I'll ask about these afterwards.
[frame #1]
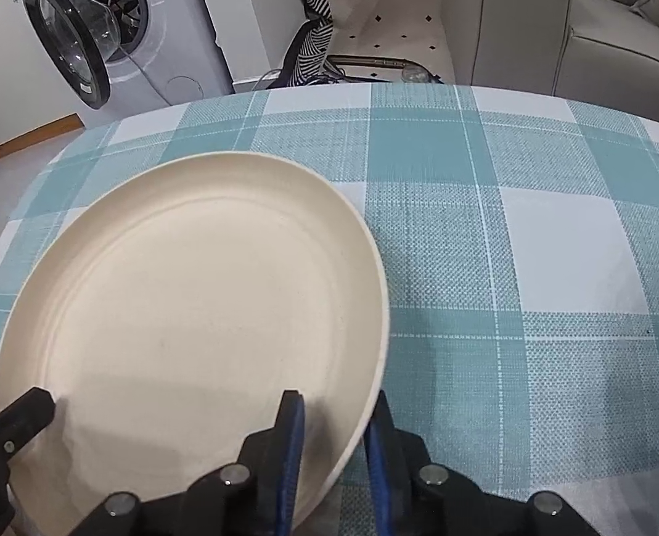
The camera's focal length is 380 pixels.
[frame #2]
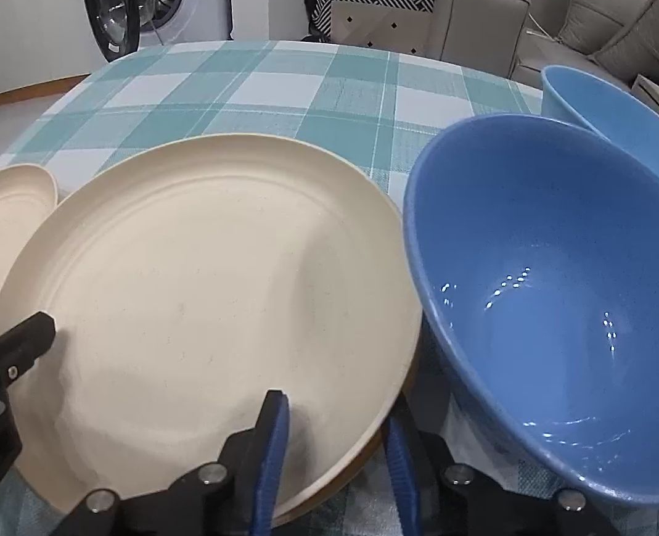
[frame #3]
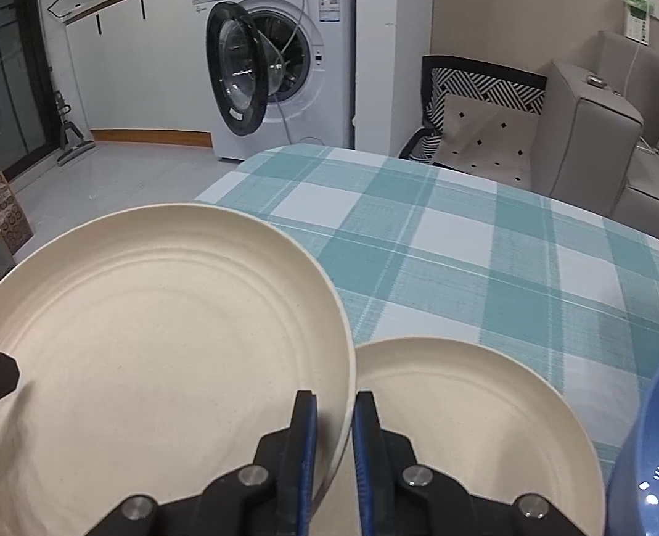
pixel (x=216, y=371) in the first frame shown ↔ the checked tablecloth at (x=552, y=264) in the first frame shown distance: 16.1 cm
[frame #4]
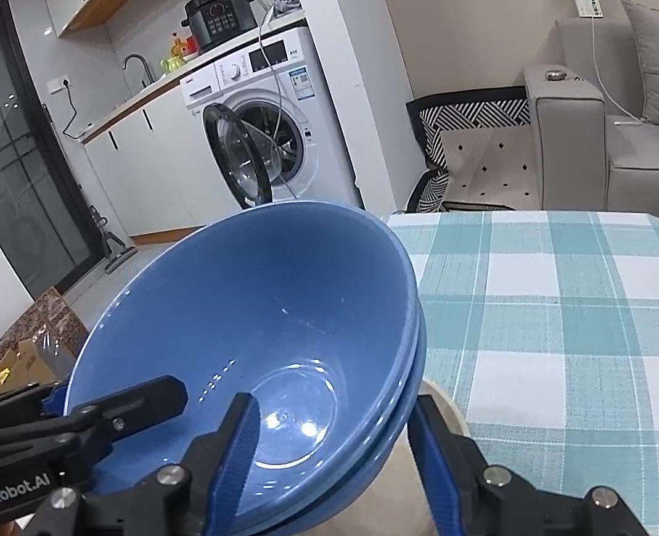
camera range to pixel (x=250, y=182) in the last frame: 145.7 cm
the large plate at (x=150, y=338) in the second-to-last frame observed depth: 16.0 cm
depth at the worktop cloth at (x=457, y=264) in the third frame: 32.9 cm
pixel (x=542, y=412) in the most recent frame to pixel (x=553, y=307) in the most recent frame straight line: 12.0 cm
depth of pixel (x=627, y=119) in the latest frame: 95.6 cm
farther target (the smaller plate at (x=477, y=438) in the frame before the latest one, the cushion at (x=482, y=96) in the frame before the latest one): The cushion
